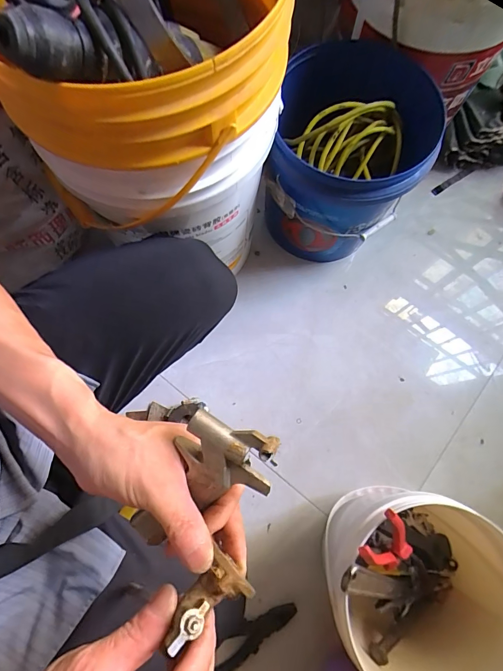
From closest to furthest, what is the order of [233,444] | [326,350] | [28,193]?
1. [233,444]
2. [28,193]
3. [326,350]

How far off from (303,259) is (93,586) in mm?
641

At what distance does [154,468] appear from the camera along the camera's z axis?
0.245 meters

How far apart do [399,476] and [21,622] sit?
1.905 ft

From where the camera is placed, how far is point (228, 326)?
727 mm

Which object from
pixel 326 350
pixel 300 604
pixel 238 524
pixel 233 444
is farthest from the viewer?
pixel 326 350

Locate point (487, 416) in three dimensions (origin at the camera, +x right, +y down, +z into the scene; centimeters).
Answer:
(43.5, 15.0, 69.0)

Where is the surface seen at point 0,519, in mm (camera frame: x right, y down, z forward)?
(-223, 163, 320)

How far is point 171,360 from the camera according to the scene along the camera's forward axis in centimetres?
46.0

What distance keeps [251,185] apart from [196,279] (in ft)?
0.552

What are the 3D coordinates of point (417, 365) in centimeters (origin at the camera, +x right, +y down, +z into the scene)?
(32.0, 5.8, 71.7)

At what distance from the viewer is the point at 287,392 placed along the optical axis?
0.707 meters

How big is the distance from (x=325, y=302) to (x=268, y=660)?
2.005 feet

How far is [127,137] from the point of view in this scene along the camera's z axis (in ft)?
1.075

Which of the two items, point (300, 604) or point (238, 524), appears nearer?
point (238, 524)

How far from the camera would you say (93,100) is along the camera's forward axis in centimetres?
29.2

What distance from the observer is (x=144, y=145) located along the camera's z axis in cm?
33.9

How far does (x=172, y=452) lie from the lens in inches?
10.21

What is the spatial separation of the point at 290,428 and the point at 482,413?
35.5 centimetres

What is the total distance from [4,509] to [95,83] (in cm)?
36.7

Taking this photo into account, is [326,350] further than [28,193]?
Yes

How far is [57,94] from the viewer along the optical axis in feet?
0.969

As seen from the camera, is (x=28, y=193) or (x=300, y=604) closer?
(x=28, y=193)
